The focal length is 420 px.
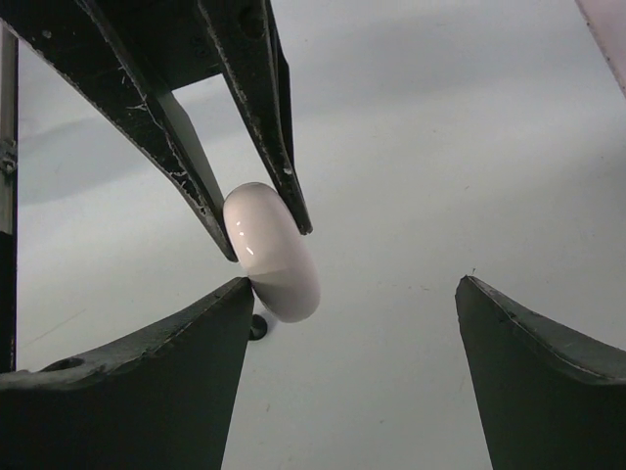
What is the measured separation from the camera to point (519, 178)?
435 millimetres

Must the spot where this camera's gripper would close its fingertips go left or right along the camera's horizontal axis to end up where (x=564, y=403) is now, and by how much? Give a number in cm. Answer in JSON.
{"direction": "right", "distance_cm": 2.9}

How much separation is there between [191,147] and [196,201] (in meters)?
0.02

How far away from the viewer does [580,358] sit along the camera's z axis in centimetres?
7.2

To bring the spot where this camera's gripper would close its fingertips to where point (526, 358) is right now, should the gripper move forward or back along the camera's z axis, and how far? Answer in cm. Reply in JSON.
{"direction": "back", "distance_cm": 6.3}

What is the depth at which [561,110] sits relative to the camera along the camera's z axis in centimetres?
45.2

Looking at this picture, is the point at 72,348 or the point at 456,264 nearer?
the point at 456,264

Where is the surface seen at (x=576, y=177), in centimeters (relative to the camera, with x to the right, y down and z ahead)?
(28.5, -6.2, 42.6)

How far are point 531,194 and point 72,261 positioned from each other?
49.8 cm

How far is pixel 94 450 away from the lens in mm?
66

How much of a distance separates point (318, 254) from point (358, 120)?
0.536 feet

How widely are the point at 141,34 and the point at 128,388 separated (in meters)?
0.12

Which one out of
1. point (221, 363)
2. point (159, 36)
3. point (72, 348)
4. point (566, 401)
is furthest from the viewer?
point (72, 348)

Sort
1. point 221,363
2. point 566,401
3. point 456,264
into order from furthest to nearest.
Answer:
point 456,264 → point 221,363 → point 566,401

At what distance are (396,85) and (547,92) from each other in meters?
0.17

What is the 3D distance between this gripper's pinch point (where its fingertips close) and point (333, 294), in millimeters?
280

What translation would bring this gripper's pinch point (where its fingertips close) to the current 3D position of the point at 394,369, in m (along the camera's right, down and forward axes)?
(0.063, 0.111, 0.246)

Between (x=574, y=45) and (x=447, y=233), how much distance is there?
0.954 feet

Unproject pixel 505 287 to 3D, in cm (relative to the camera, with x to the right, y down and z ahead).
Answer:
(19.2, 5.2, 40.3)

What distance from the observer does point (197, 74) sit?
6.89 inches

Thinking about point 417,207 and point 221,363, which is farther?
point 417,207

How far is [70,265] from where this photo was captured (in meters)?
0.48

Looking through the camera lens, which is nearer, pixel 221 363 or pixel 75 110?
pixel 221 363

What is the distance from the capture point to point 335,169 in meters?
0.47

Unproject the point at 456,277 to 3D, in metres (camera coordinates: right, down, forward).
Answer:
(0.145, 0.043, 0.413)

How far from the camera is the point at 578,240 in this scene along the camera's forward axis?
0.41 metres

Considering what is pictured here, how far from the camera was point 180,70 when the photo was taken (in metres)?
0.17
